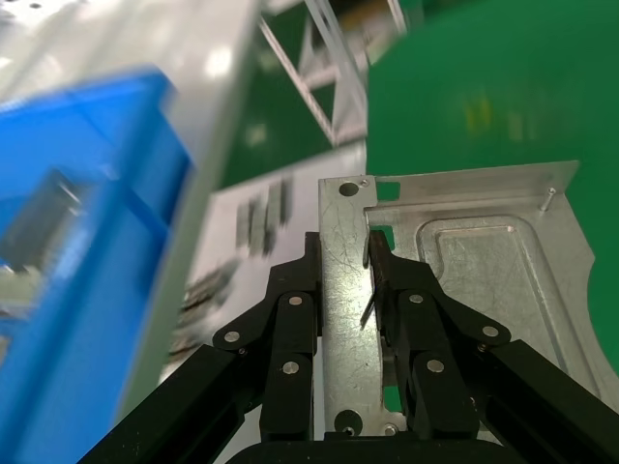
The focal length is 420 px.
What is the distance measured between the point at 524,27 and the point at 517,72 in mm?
90

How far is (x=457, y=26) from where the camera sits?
2.101 ft

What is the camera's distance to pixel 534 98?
50.4 centimetres

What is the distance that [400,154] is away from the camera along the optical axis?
554 mm

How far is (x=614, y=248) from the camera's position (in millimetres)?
374

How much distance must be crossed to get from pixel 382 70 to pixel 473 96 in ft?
0.571

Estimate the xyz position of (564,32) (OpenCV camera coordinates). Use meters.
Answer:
(0.330, -0.259, 0.538)

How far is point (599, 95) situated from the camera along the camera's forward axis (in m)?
0.465

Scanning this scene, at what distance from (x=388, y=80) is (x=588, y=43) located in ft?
0.858

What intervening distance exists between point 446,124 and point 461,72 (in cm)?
9.7

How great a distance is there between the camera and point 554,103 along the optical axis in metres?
0.487

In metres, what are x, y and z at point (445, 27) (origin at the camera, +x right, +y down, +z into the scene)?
(0.212, -0.319, 0.653)

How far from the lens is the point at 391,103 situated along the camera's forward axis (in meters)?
0.617

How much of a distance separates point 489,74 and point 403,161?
0.169 meters

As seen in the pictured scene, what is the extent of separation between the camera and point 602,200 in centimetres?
40.2

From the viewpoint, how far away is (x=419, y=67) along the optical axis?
0.632 m

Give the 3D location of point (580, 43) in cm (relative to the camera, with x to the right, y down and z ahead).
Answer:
(33.7, -23.4, 51.6)

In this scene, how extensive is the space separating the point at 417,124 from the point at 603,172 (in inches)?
9.08
